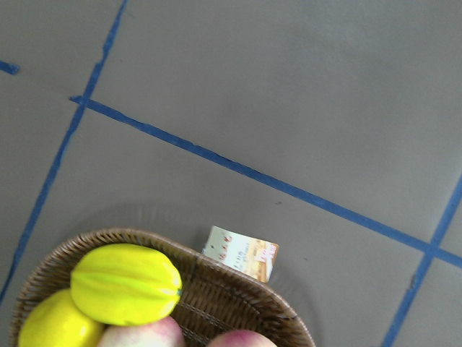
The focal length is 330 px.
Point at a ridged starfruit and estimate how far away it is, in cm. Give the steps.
Position in the image: (124, 283)
Endpoints: (71, 284), (181, 284)
Apparent size = 181 − 71 = 110 px
True size ≈ 10.2 cm
Distance = focal length × true size ÷ apparent size = 330 × 10.2 ÷ 110 = 30.6 cm
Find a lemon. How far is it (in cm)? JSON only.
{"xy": [55, 324], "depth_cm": 29.7}
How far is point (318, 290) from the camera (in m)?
0.345
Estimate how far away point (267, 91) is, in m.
0.353
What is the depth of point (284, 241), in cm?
34.9
